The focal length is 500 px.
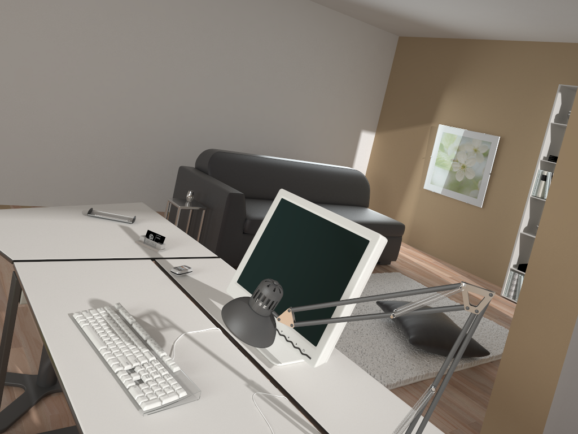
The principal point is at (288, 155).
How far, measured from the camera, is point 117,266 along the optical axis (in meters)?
1.81

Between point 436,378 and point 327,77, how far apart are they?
542cm

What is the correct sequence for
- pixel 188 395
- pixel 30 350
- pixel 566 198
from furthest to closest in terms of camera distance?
pixel 30 350, pixel 566 198, pixel 188 395

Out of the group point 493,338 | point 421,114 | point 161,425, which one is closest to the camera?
point 161,425

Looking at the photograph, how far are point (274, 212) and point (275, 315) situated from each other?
1.85ft

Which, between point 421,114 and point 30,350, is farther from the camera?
point 421,114

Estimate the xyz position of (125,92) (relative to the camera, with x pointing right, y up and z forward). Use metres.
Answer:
(-1.57, 0.60, 4.76)

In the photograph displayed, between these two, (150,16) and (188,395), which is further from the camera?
(150,16)

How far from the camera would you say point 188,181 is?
429 centimetres

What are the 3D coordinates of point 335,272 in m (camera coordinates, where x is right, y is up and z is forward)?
(0.13, -0.32, 1.36)

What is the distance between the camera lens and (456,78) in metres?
6.02

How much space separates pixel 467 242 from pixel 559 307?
12.0 ft

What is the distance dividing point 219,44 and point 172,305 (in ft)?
13.1

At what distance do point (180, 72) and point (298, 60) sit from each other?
1.51 meters

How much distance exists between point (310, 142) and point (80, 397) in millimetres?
5289

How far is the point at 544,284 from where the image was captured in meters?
2.20

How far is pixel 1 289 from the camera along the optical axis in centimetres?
288

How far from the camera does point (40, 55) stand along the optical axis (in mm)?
4266

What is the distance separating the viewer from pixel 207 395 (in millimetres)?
1181

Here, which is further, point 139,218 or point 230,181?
point 230,181

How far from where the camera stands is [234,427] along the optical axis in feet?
3.57

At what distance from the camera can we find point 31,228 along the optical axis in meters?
2.00

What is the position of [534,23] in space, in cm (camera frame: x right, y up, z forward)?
(228, 122, 461)
